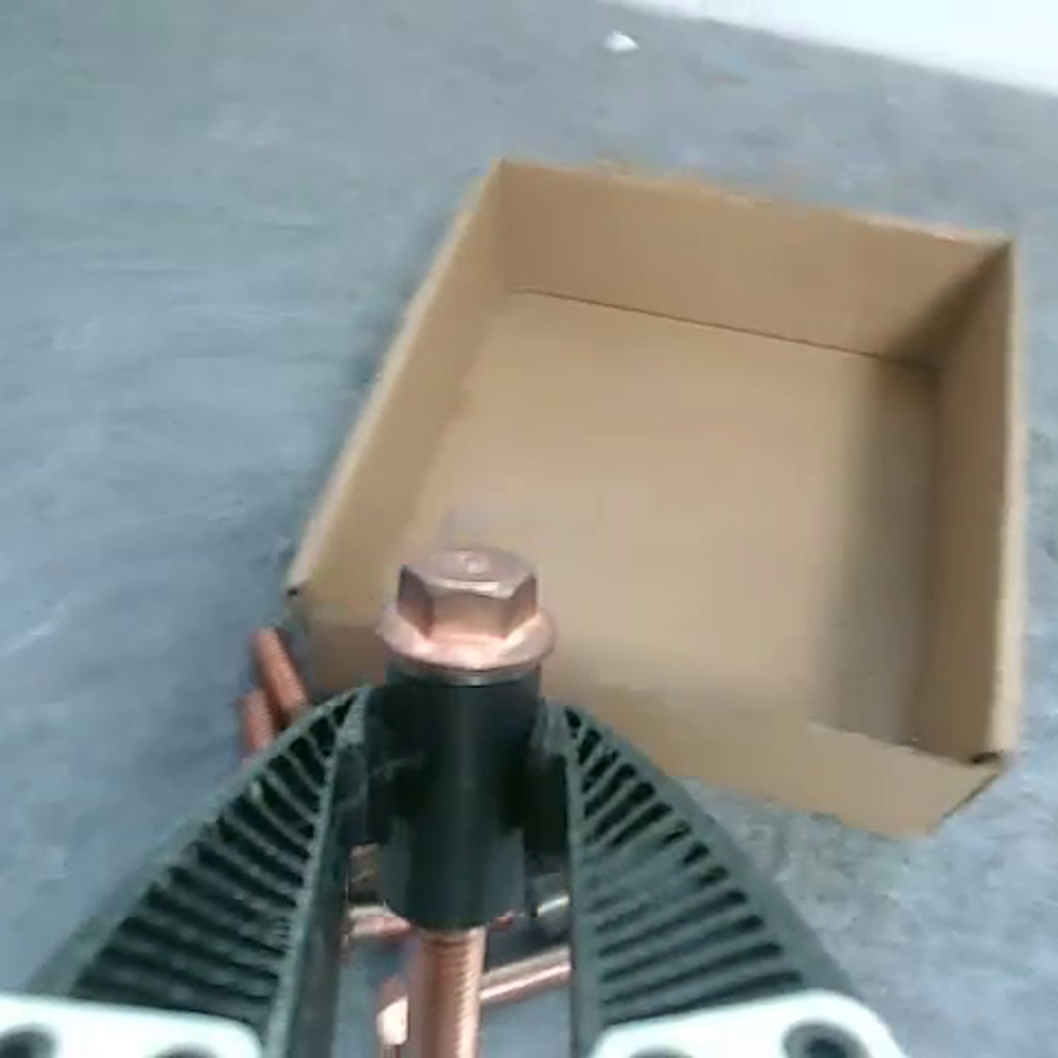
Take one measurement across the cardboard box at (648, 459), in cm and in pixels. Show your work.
Physical span ~ 15.2 cm
Endpoints: (373, 389), (1022, 555)
Span in pixels = sqrt((1022 - 373)**2 + (555 - 389)**2) = 670 px
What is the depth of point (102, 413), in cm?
30.7
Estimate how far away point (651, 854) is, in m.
0.096
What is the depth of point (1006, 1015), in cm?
21.4
